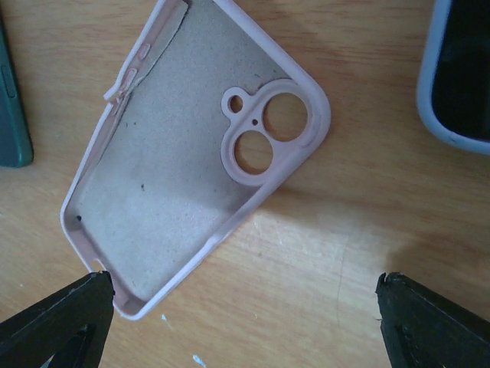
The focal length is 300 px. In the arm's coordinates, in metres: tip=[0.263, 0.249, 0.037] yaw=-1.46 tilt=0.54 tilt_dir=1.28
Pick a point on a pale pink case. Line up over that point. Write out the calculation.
Pale pink case: at (161, 192)
Spot straight below the gripper: (278, 253)
Offset right in the picture ≈ -0.059 m
Offset up in the picture ≈ 0.017 m
Picture right, in the arm's axes = (cos(yaw), sin(yaw)) = (cos(-1.46), sin(-1.46)) = (0.111, -0.994)
Picture up, in the arm's axes = (-sin(yaw), cos(yaw)) = (0.994, 0.111)
Move = offset right × picture right + offset up × picture up = -0.059 × (0.111, -0.994) + 0.017 × (0.994, 0.111) = (0.010, 0.061) m
Goal = tip + move = (0.263, 0.249) + (0.010, 0.061) = (0.273, 0.310) m
Length of the move = √(0.010² + 0.061²) = 0.062 m
Lined up already (within 0.02 m)? 0.062 ≥ 0.02, so no
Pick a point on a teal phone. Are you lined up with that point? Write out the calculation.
Teal phone: at (16, 147)
Spot straight below the gripper: (278, 253)
Offset right in the picture ≈ -0.167 m
Offset up in the picture ≈ 0.032 m
Picture right, in the arm's axes = (cos(yaw), sin(yaw)) = (cos(-1.46), sin(-1.46)) = (0.111, -0.994)
Picture up, in the arm's axes = (-sin(yaw), cos(yaw)) = (0.994, 0.111)
Move = offset right × picture right + offset up × picture up = -0.167 × (0.111, -0.994) + 0.032 × (0.994, 0.111) = (0.013, 0.170) m
Goal = tip + move = (0.263, 0.249) + (0.013, 0.170) = (0.276, 0.419) m
Length of the move = √(0.013² + 0.170²) = 0.170 m
Lined up (within 0.02 m)? 0.170 ≥ 0.02, so no
